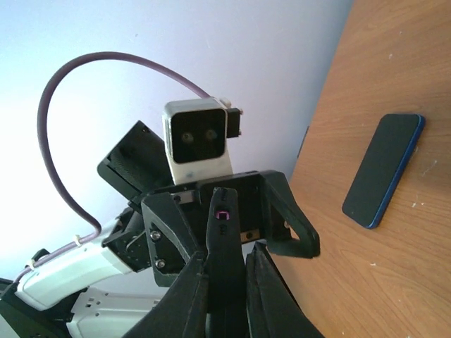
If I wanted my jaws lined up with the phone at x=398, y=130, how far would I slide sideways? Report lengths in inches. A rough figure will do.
For the phone at x=398, y=130: 8 in right.

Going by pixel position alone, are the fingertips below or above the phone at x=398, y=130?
The fingertips appear below the phone at x=398, y=130 in the image.

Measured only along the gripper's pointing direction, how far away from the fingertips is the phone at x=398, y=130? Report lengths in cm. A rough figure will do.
I'd say 25 cm.

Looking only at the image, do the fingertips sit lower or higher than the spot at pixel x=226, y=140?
The fingertips are lower in the image.

